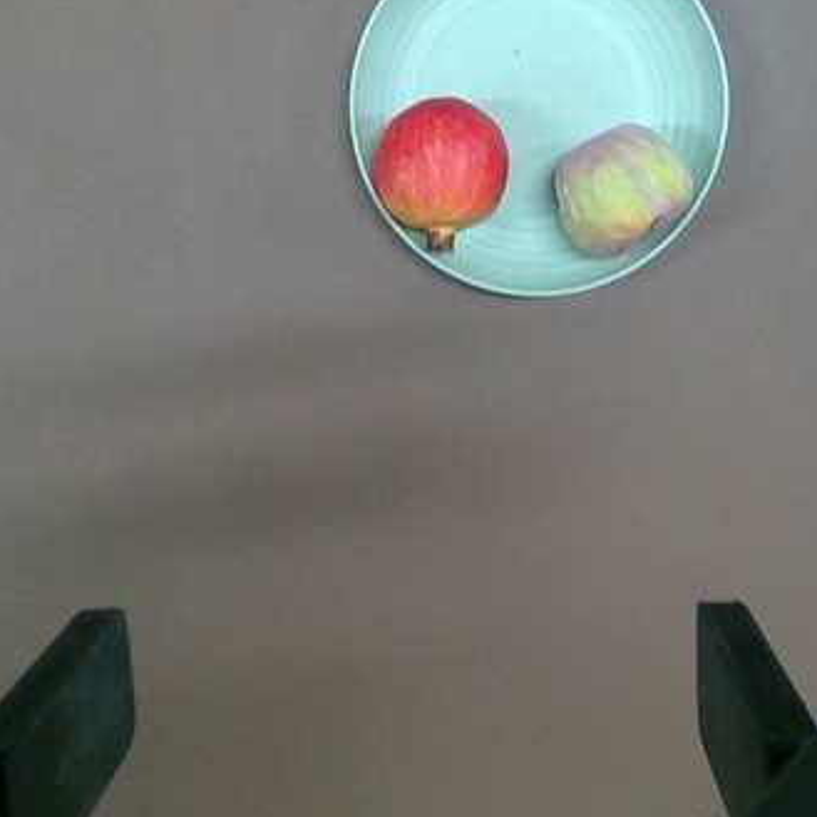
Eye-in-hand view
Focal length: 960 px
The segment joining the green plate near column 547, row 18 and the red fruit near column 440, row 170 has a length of 133 millimetres.
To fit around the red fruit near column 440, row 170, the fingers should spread 75 millimetres.
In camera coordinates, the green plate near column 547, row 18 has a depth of 584 millimetres.
